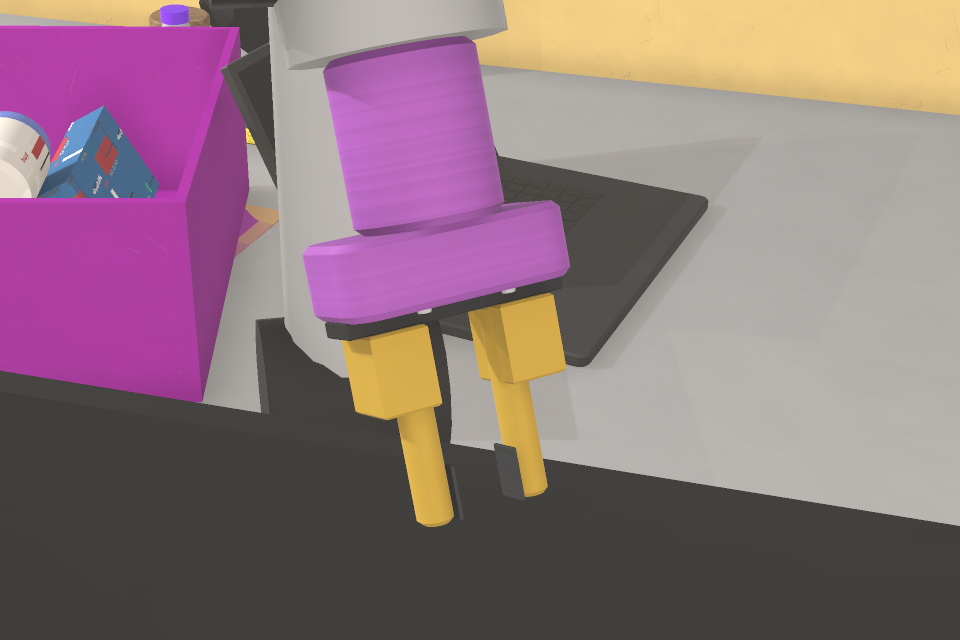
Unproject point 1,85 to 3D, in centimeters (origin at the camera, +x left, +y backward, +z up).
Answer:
(46.1, -140.2, 22.6)

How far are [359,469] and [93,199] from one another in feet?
1.232

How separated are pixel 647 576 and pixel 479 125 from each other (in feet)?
1.130

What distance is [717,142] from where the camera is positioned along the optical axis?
1616mm

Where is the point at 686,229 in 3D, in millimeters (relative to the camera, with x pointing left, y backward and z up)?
(-198, -1396, 87)

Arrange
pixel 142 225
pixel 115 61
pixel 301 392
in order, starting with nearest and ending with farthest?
1. pixel 301 392
2. pixel 142 225
3. pixel 115 61

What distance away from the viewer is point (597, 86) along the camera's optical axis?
5.784 ft

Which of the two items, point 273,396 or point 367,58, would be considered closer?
point 367,58

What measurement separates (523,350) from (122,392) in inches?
14.46

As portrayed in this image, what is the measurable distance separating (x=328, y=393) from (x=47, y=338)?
0.310 m

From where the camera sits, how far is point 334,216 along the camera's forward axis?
33.23 inches

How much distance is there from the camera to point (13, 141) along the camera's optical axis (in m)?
1.201

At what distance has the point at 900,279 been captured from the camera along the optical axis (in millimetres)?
1337

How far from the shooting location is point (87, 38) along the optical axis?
138.3 centimetres

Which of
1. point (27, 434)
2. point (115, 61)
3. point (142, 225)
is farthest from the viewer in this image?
point (115, 61)

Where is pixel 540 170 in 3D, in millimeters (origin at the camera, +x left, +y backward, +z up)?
(-63, -1508, 155)

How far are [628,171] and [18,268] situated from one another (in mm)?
697

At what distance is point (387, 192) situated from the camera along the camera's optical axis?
50.1cm

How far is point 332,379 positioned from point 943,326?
0.616 meters

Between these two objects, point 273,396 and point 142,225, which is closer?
point 273,396

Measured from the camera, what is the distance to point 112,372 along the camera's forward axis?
1111mm

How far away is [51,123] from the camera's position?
1.423m

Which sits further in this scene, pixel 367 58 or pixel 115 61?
pixel 115 61
